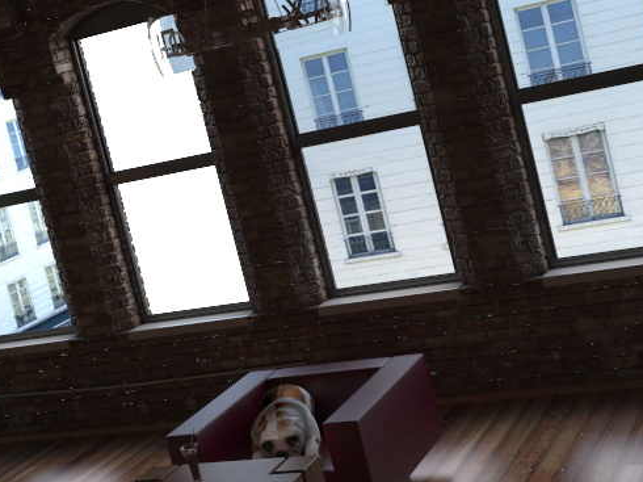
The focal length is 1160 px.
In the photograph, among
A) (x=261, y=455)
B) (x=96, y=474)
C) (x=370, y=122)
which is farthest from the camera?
(x=96, y=474)

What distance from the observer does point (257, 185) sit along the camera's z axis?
7.28m

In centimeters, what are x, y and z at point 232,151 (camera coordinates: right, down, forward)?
(-55, -56, 729)

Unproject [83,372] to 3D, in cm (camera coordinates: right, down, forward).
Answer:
(-163, 89, 829)

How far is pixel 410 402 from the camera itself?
5907mm

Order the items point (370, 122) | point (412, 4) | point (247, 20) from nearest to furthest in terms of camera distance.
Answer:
point (247, 20) → point (412, 4) → point (370, 122)

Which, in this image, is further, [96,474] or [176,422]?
[176,422]

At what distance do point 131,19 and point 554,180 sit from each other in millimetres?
2951

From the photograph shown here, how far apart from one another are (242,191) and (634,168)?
243cm

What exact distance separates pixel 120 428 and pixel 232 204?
1902 millimetres

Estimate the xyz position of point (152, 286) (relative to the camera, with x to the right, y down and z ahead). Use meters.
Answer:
(-1.14, 0.30, 8.06)

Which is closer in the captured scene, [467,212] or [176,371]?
[467,212]

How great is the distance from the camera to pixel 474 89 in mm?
6486

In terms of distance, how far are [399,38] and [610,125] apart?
1.35 metres

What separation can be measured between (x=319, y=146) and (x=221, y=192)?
80 centimetres

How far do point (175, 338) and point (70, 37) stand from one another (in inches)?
83.6

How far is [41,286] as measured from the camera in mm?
8492

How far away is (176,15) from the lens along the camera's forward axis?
14.1 feet

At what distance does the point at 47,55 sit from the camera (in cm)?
767

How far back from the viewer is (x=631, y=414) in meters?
6.19

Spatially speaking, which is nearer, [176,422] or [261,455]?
[261,455]

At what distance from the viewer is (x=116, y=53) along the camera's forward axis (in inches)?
304

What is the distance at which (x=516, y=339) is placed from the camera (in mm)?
6802
